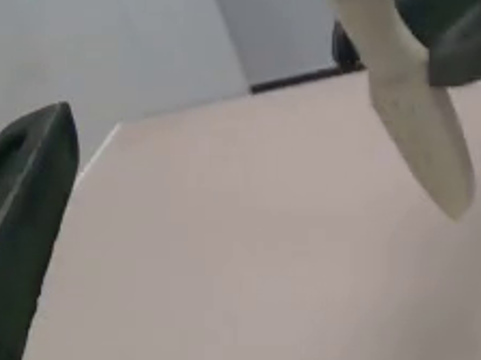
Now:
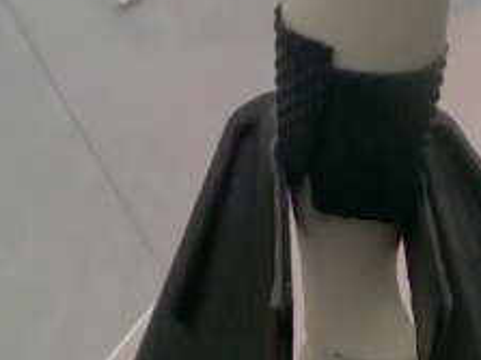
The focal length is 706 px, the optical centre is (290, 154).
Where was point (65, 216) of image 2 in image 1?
out of view
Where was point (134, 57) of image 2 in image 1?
out of view
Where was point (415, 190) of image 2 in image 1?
on the gripper
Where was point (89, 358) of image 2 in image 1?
out of view
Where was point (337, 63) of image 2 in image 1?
on the gripper
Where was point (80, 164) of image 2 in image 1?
out of view
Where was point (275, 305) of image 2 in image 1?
on the gripper
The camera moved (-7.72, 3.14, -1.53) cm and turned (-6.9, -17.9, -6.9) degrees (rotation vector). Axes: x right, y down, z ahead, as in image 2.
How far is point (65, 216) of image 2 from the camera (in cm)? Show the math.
Same point in image 1: out of view, so can't triangulate
Depth by eye ≈ 64.7 cm
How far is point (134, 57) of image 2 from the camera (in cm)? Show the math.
Same point in image 1: out of view, so can't triangulate
Depth by eye ≈ 71.9 cm
